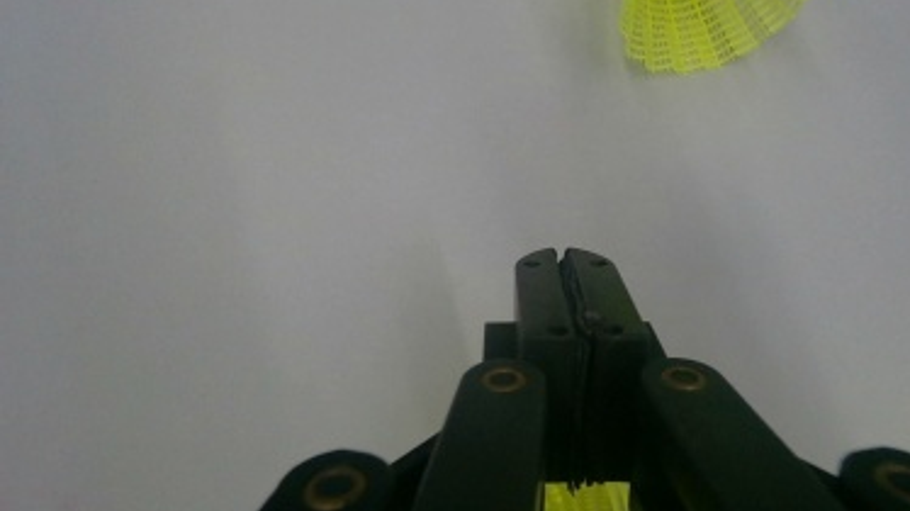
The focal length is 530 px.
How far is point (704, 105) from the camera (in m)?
0.177
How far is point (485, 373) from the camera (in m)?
0.072
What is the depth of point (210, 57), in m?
0.162
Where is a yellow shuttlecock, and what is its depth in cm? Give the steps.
Pixel: (704, 10)
Opposite edges: (621, 19), (789, 19)
Apparent size = 789 - 621 = 168 px
Real size ≈ 5.4 cm
Distance = focal length × real size / apparent size = 530 × 5.4 / 168 = 17.0 cm
